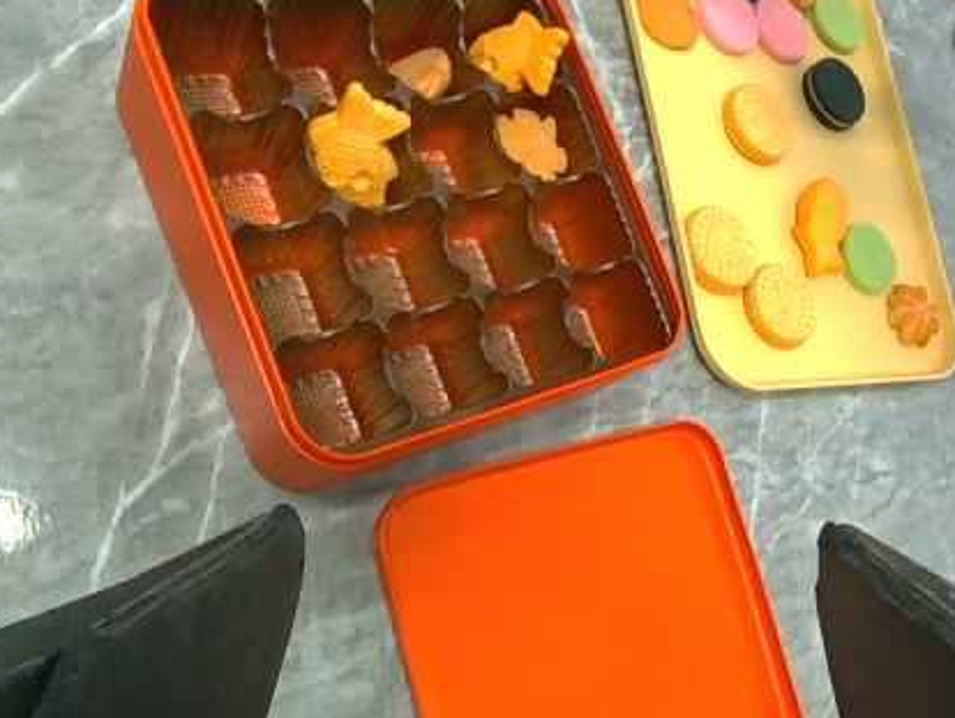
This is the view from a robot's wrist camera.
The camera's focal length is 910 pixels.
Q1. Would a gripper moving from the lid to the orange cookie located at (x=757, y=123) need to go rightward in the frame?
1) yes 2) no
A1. 1

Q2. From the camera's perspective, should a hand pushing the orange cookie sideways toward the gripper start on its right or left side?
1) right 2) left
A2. 1

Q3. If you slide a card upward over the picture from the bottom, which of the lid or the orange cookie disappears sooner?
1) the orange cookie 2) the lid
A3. 2

